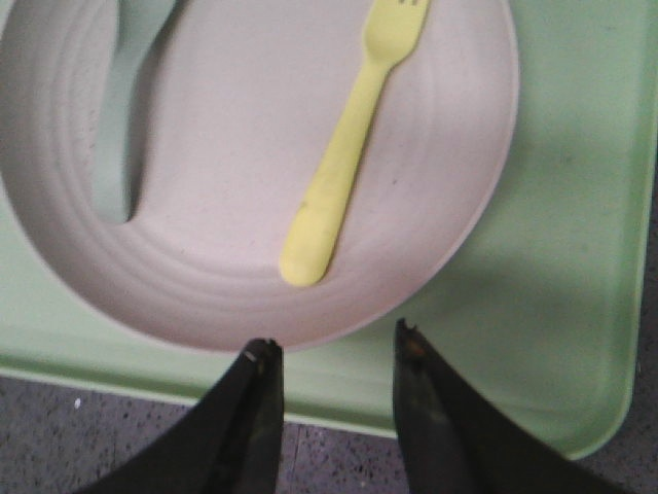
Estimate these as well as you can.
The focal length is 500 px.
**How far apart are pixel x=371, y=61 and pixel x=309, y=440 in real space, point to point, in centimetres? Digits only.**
17.8

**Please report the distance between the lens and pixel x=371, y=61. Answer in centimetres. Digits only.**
23.9

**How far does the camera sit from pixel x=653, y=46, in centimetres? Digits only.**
23.4

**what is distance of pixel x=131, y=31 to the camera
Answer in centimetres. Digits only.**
24.4

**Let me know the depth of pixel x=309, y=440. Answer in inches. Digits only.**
9.1

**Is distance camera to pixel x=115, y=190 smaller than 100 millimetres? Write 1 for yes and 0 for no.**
0

